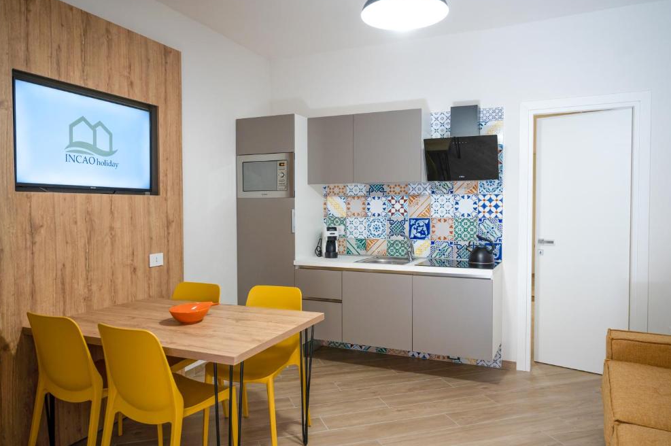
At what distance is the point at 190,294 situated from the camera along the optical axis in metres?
3.13

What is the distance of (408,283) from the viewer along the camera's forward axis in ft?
12.4

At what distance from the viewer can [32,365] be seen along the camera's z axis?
8.32 feet

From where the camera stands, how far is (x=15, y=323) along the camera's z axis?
96.4 inches

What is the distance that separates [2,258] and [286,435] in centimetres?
183

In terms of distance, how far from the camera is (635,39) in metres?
3.49

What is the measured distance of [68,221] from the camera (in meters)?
2.72

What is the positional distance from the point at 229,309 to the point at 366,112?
2469mm

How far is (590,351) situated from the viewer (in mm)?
3851

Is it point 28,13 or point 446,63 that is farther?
point 446,63

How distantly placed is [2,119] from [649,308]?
14.2 ft

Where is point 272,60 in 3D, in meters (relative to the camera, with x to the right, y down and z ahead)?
(-0.66, -1.69, 4.86)

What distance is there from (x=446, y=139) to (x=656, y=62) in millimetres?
1572

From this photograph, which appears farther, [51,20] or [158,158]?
[158,158]

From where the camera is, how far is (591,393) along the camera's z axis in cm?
342

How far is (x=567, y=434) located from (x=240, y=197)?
3.11m

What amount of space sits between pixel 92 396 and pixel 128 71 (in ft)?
6.74

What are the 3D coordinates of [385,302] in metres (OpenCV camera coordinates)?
(0.41, 0.66, 3.86)

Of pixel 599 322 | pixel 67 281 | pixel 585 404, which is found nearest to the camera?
pixel 67 281

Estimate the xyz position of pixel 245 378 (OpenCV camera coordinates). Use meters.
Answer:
(-0.47, 0.81, 2.45)

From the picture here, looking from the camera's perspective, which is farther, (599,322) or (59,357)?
(599,322)

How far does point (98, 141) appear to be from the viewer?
9.68 ft

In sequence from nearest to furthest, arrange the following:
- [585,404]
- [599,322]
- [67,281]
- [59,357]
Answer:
[59,357] → [67,281] → [585,404] → [599,322]
